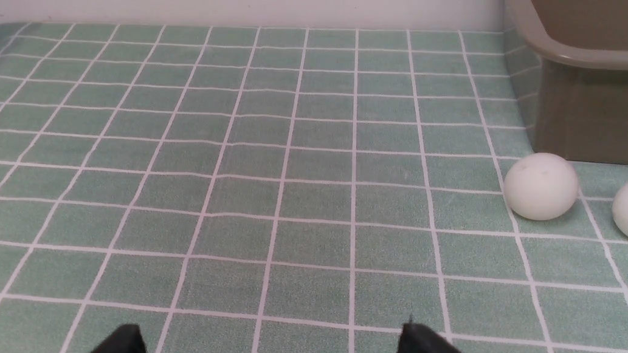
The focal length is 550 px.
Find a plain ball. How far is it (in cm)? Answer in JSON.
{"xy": [541, 178], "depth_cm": 31.6}
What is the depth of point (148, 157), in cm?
38.8
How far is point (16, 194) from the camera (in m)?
0.361
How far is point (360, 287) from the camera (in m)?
0.297
